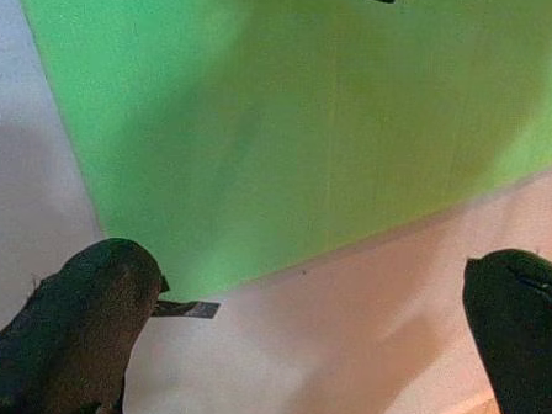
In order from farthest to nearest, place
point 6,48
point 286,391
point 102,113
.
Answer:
point 286,391, point 102,113, point 6,48

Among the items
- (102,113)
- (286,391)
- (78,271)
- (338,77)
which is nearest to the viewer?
(78,271)

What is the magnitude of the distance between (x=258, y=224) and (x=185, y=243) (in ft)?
0.180

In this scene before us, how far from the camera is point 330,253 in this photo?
424 millimetres

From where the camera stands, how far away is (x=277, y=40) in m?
0.290

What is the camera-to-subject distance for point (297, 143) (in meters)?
0.339

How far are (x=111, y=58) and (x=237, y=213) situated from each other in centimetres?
13.7

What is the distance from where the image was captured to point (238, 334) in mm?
434

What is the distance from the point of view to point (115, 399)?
7.9cm

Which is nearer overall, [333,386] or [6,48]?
[6,48]

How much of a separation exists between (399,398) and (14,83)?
68.0 cm

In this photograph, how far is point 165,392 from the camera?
17.16 inches

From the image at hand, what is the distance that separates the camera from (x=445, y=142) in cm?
40.8

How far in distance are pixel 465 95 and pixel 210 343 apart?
28.4 centimetres

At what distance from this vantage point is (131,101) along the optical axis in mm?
272

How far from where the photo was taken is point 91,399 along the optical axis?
0.226 feet

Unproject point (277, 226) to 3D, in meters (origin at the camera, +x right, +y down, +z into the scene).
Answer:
(0.001, 0.014, 0.376)

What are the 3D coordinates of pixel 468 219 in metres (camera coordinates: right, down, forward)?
(0.188, 0.013, 0.497)

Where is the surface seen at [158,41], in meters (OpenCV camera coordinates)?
(-0.061, -0.085, 0.261)

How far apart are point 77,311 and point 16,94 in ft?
0.694

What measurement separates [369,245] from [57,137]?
0.276 m

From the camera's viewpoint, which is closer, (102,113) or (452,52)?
(102,113)

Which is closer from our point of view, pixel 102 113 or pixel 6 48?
pixel 6 48
